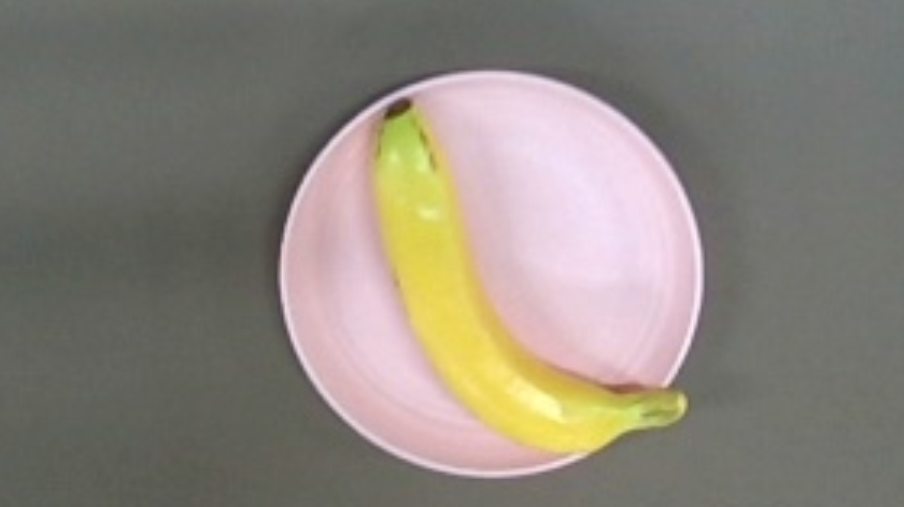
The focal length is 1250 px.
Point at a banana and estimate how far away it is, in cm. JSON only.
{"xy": [479, 318], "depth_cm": 57.5}
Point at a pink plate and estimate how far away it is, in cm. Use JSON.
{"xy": [611, 198], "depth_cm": 59.1}
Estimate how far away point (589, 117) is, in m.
0.579
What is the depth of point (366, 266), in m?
0.601
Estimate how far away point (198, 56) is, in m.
0.595
